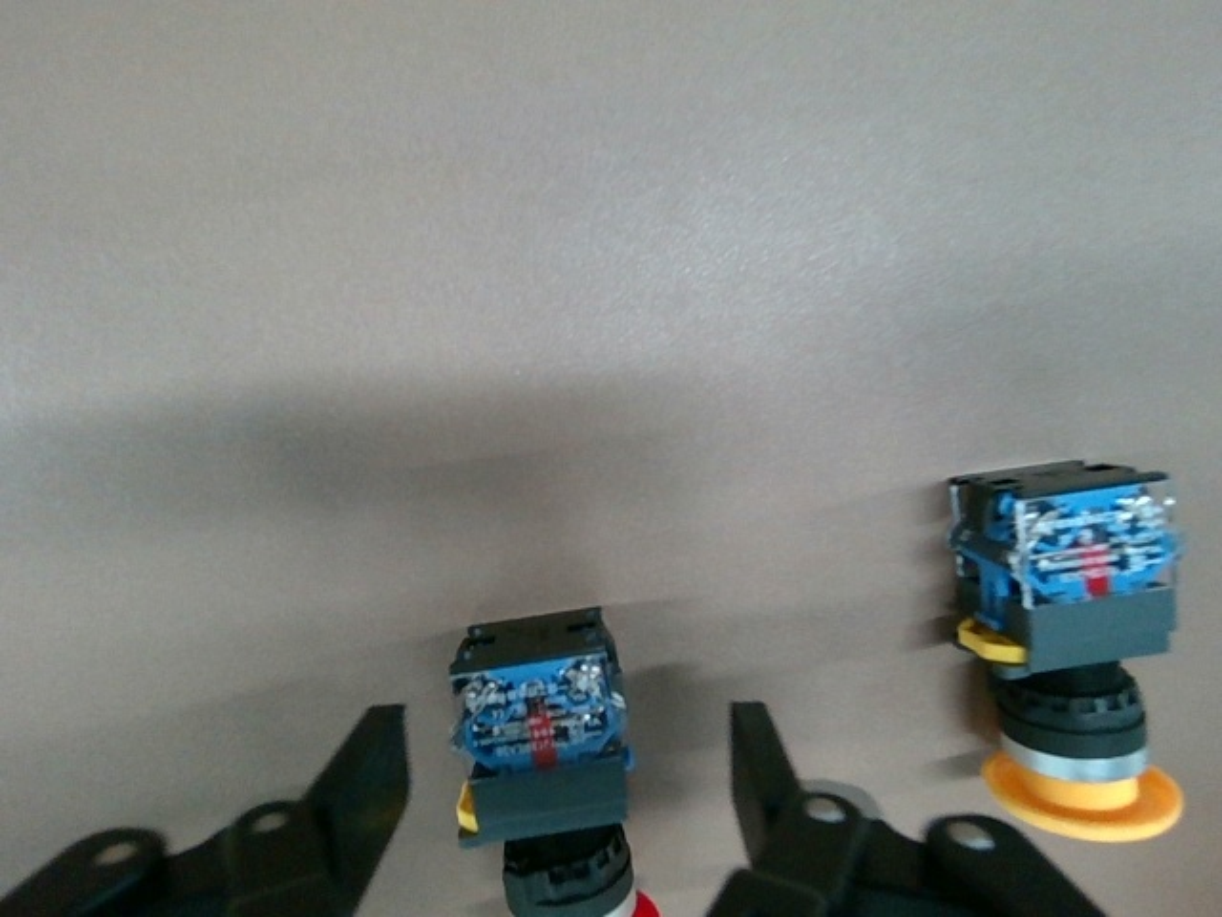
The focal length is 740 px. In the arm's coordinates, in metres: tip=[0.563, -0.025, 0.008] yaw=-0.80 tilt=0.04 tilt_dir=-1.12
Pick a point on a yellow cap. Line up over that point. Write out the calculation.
Yellow cap: at (1138, 807)
Spot straight below the gripper: (566, 730)
Offset right in the image ≈ 0.120 m
Offset up in the image ≈ -0.014 m
Image right, in the arm's axes = (cos(yaw), sin(yaw)) = (cos(-0.80), sin(-0.80)) = (0.697, -0.717)
Image up, in the arm's axes = (-sin(yaw), cos(yaw)) = (0.717, 0.697)
Move = offset right × image right + offset up × image up = 0.120 × (0.697, -0.717) + (-0.014) × (0.717, 0.697) = (0.074, -0.096) m
Target = tip + move = (0.563, -0.025) + (0.074, -0.096) = (0.637, -0.121) m
Distance to move = √(0.074² + (-0.096)²) = 0.121 m
Lined up before the move (within 0.02 m)? 0.121 ≥ 0.02, so no
